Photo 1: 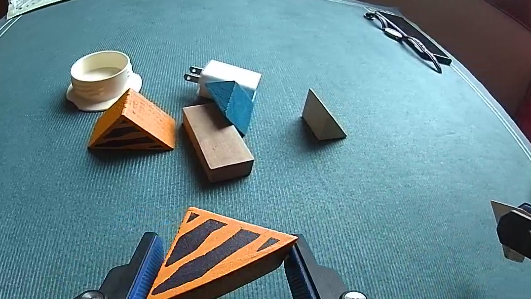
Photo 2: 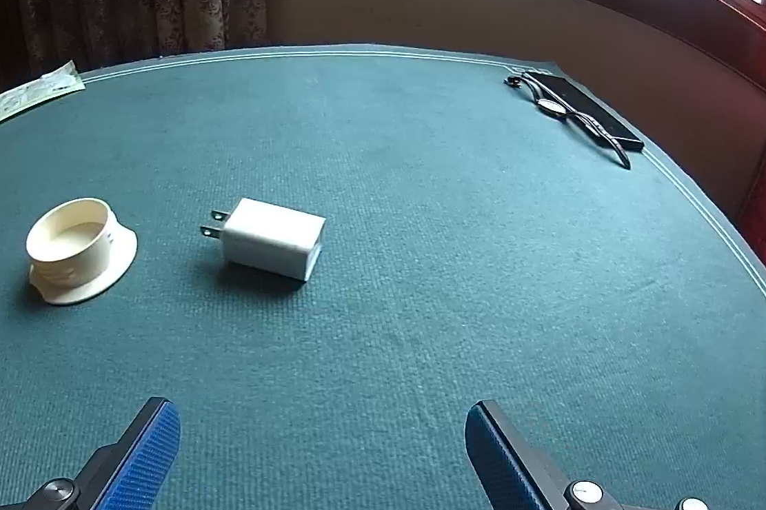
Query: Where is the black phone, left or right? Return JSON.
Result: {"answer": "right"}
